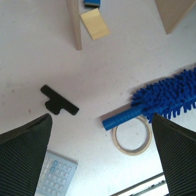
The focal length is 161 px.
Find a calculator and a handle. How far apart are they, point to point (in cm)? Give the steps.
Calculator: pixel (56, 176), depth ≈ 33.0 cm
Handle: pixel (121, 117), depth ≈ 35.3 cm
Gap in the image plane ≈ 18.2 cm
Depth gap = 35.3 - 33.0 = 2.3 cm
Total distance = √(gap in the image plane² + depth gap²) = √(18.2² + 2.3²) = 18.3 cm
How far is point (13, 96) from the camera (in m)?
0.370
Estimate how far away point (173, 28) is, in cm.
41.3
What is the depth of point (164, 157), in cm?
12.0
